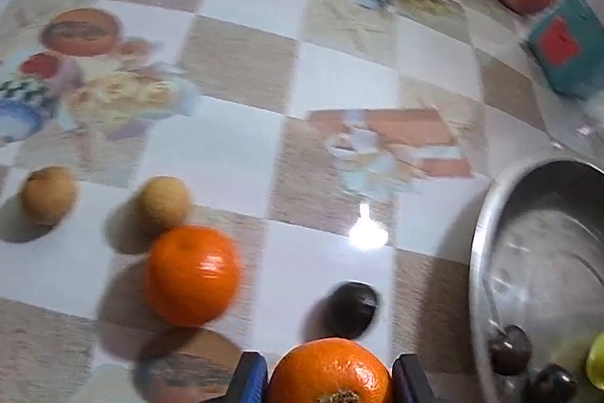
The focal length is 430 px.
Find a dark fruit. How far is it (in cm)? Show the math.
Location: (350, 308)
Edge pixels: (326, 302), (373, 317)
Size in pixels = sqrt((373 - 326)^2 + (317 - 302)^2) = 49 px
Real size: about 2.1 cm
Distance from the camera = focal length * real size / size in pixels = 430 * 2.1 / 49 = 18.4 cm
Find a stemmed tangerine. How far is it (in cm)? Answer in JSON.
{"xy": [329, 400], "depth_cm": 10.4}
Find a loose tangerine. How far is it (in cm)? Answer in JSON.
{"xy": [194, 275], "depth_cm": 15.0}
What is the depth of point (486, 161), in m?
0.26
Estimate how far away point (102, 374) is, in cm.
15.5
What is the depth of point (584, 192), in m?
0.27
